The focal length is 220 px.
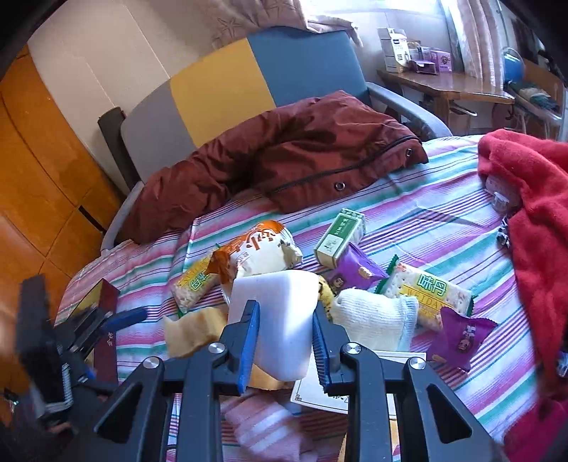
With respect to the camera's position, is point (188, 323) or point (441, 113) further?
point (441, 113)

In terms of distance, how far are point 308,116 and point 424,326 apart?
330 millimetres

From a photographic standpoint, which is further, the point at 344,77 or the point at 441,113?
the point at 344,77

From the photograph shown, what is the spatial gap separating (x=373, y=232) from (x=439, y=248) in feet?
0.29

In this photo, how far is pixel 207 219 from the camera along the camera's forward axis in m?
0.39

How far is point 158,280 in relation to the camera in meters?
0.35

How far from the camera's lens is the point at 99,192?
104.3cm

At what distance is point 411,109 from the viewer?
1.461 ft

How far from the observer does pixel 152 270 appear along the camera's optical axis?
1.220 feet

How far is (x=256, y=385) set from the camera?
14.5 centimetres

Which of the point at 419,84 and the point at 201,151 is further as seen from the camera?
the point at 419,84

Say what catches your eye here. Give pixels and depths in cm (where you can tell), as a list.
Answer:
- white sock (376, 318): 16.4 cm
- maroon jacket (291, 164): 32.0 cm
- red garment (533, 213)
- white sponge block (280, 313): 10.1 cm
- striped table (426, 220): 24.0 cm
- grey-yellow-blue chair (220, 85): 65.2 cm

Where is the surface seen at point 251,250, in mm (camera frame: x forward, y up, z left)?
(234, -1, 34)

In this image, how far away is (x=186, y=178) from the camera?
1.113 ft

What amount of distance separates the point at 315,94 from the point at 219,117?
0.39 metres

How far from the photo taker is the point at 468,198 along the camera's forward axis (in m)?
0.23

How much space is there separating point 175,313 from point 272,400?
0.20 m

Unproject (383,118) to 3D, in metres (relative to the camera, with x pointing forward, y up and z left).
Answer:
(0.301, 0.228, -0.175)
